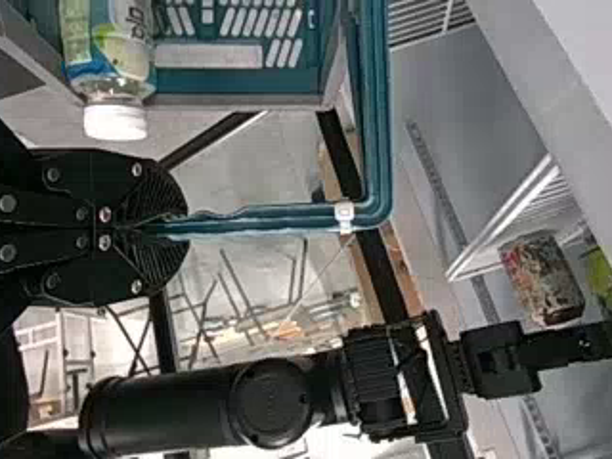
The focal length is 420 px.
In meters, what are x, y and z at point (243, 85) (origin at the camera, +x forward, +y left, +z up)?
(0.361, 0.054, 0.126)

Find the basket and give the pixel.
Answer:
[373, 115]

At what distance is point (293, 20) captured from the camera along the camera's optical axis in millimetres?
344

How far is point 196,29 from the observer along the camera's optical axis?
35.4cm

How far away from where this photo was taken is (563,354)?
1.189 ft

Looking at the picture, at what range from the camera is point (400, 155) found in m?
0.727

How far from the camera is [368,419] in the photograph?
36.6cm

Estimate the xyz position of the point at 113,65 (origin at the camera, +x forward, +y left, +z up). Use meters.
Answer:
(0.292, 0.134, 0.115)

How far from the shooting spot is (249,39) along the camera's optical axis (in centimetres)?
35.8

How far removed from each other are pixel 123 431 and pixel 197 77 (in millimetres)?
323

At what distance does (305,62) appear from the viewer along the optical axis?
1.186 ft

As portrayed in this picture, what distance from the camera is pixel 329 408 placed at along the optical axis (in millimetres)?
369

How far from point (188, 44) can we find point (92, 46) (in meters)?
0.088
